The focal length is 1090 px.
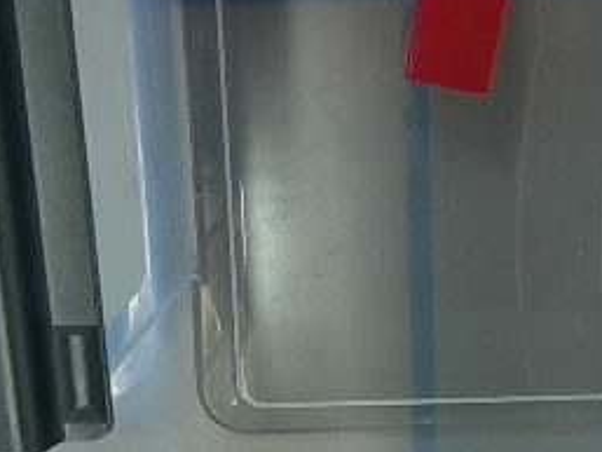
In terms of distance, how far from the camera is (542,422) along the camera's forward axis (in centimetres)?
45.2

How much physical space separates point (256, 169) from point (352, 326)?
0.248ft

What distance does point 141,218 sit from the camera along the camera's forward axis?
14.78 inches

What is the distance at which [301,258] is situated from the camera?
17.25 inches

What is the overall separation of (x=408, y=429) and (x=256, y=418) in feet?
0.21

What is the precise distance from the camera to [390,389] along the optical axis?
0.45 metres

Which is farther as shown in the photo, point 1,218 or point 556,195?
point 556,195

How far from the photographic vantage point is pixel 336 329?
44.5 centimetres

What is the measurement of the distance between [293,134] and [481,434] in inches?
5.89

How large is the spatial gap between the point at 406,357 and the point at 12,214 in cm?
22.5

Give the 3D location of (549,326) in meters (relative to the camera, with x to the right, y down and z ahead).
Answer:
(0.102, 0.041, 0.441)

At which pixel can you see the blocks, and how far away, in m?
[462,1], 0.373 m

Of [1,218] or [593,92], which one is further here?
[593,92]

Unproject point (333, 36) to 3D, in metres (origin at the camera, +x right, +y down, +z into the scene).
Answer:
(0.013, -0.072, 0.416)

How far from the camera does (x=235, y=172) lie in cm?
43.1

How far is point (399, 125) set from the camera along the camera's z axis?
0.42 metres

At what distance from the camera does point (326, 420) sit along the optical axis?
0.46 m
